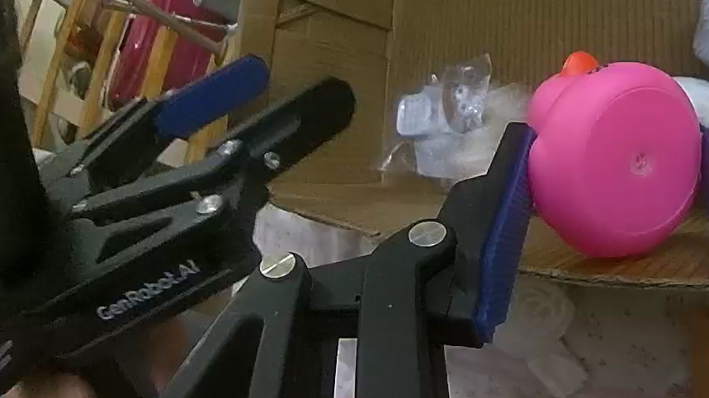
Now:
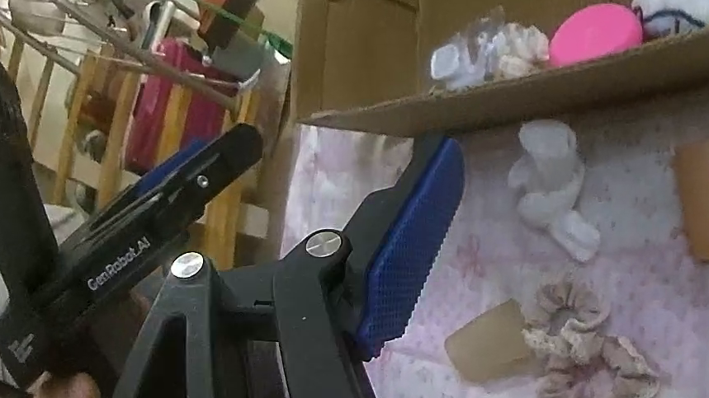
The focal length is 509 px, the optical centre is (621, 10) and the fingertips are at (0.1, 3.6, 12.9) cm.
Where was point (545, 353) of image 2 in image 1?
out of view
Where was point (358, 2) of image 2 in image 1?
[314, 26]
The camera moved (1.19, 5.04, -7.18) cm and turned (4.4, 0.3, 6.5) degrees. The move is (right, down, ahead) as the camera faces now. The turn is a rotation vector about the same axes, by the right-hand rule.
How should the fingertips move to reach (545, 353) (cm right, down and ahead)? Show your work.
Match in image 1: out of view, so can't triangulate
Depth ≈ 19.1 cm
Right of the camera ≈ -3.5 cm
Down from the camera ≈ 15.6 cm
From the fingertips = (right, down, depth) - fingertips = (-3.5, 15.6, 19.1) - (0.1, 3.6, 12.9) = (-3.6, 12.0, 6.2) cm
Would the fingertips close on that exact spot? no
